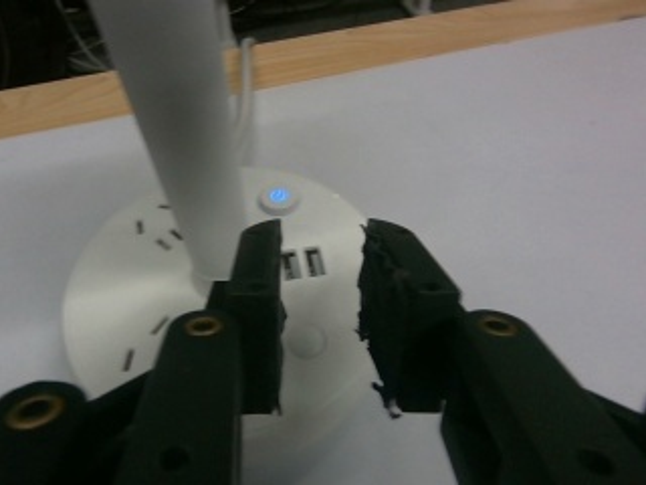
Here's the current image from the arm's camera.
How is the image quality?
Dim, grainy and slightly blurry.
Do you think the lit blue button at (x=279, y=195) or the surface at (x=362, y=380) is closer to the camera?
surface at (x=362, y=380)
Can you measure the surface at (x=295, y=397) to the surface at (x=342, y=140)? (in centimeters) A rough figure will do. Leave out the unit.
16
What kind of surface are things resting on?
They are on a smooth, pale tabletop with a light wood strip along its far edge.
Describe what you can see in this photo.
A white power station with a round base and an upright column stands on a table, with outlet slots, two USB ports and a glowing blue power button on its base. The two dark jaws of a gripper reach in from the bottom, open in front of it. Behind the table is a dark area with some cables.
